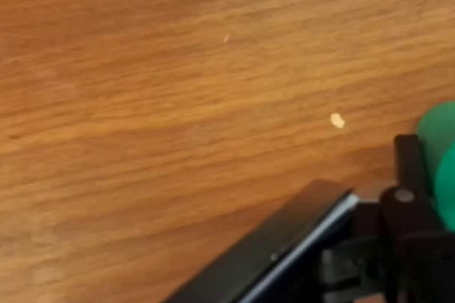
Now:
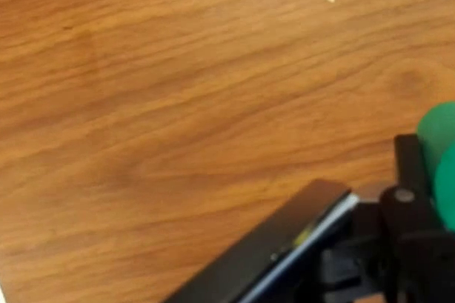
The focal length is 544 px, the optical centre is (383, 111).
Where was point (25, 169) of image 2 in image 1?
out of view
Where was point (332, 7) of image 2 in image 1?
[341, 135]
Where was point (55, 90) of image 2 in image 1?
out of view
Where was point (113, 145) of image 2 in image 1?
[65, 279]
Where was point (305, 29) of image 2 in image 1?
[307, 158]
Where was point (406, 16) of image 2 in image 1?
hidden
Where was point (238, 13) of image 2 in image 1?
[226, 134]
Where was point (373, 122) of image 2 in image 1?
hidden
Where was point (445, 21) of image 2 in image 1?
out of view
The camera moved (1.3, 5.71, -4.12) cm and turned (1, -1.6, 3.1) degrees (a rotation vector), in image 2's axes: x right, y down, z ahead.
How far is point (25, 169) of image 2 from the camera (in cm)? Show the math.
Match in image 1: out of view, so can't triangulate
Estimated depth: about 25.0 cm
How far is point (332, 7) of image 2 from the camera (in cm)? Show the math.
Match in image 1: (341, 135)
Lens distortion: small
Without the rotation = (341, 135) rotated by (-1, 1.6, -3.1) degrees = (358, 146)
Disparity in y = 146 - 7 = 139 px
Pixels from centre = 146 - 111 = 35 px
Depth = (focal length * move down - pixels from centre * move ahead) / disparity = (544 * 5.71 - 35 * (-4.12)) / 139 = (3106.24 - (-144.2)) / 139 = 3250.44 / 139 = 23.4 cm
